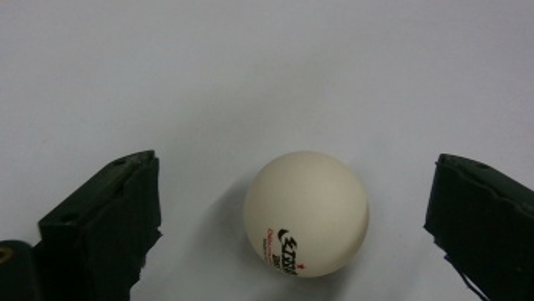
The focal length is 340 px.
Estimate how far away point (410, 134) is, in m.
0.159
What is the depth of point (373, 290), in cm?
11.9
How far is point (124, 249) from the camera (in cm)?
7.3
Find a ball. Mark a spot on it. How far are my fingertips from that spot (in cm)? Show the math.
Where the fingertips would meet: at (291, 183), depth: about 11.4 cm
Ball: at (305, 217), depth: about 9.2 cm
Forward = object depth - fingertip depth = 9.2 - 11.4 = -2.2 cm
Right of the fingertips: about 0.2 cm
Down from the fingertips: about 0.8 cm
Distance = sqrt(forward^2 + right^2 + down^2) = sqrt((-2.2)^2 + 0.2^2 + 0.8^2) = 2.3 cm
